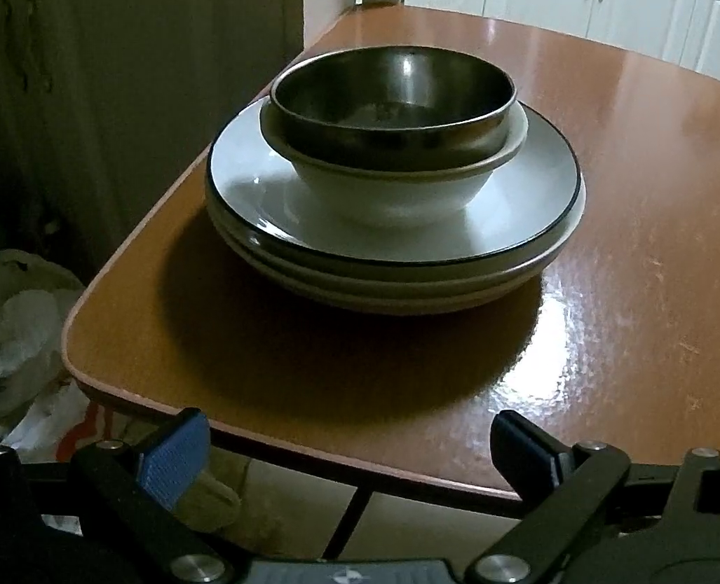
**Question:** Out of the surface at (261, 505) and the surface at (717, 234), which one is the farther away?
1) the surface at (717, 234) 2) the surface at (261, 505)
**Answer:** 2

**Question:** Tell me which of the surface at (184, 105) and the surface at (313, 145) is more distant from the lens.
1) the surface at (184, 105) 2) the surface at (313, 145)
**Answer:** 1

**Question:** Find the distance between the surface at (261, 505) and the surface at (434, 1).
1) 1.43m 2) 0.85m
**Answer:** 1

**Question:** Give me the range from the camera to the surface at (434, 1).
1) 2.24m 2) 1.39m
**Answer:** 2

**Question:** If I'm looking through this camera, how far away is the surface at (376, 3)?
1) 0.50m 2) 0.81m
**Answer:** 1

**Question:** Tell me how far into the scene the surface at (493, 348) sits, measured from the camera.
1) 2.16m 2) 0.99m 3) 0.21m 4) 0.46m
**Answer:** 3

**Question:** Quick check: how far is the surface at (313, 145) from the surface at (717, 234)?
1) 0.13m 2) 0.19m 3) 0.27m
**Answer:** 3

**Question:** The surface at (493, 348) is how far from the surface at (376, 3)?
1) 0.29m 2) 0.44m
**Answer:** 2

